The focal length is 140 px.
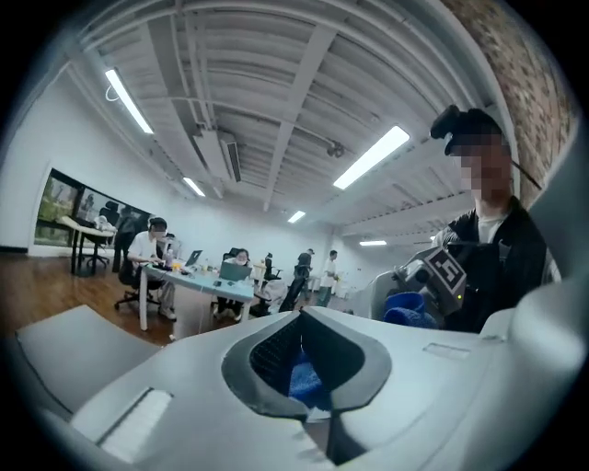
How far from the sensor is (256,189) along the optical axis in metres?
3.904

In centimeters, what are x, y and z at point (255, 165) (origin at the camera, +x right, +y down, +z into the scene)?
(-94.2, -158.4, 277.4)

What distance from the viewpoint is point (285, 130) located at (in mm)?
1533

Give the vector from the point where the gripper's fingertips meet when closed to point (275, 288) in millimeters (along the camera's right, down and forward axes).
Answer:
(-328, 664, 1761)

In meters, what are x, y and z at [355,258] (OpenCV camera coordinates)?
(2.389, 0.869, 5.546)

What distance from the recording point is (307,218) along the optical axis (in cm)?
504.0

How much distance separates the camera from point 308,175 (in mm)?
2854

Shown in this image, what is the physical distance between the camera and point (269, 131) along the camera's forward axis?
183.8cm

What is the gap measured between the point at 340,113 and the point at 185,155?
3206mm

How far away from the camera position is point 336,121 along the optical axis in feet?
4.821

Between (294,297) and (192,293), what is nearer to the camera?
(294,297)

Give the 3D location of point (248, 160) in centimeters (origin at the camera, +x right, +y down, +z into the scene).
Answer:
(-105.0, -163.3, 264.2)

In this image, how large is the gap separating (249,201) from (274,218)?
1.030 meters

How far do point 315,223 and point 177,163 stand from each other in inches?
188.08

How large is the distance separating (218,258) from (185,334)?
10.309 feet

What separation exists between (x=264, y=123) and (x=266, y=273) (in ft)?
12.501

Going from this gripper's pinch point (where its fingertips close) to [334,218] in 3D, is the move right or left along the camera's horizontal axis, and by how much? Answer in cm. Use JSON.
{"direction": "right", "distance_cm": 130.2}

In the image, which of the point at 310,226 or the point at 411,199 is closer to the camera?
the point at 411,199

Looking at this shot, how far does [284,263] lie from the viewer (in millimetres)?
4805

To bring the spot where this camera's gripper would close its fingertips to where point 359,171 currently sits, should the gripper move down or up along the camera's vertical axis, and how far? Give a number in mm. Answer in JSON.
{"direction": "up", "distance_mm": 850}

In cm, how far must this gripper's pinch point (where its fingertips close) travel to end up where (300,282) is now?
161.6

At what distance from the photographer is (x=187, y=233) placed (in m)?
3.779

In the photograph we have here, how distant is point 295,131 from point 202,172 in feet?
8.454

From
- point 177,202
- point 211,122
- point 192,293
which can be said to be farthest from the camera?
point 177,202

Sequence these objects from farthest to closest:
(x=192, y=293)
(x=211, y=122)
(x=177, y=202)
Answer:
1. (x=177, y=202)
2. (x=192, y=293)
3. (x=211, y=122)

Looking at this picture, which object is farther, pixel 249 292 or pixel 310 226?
pixel 310 226

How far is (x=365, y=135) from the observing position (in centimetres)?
153.7
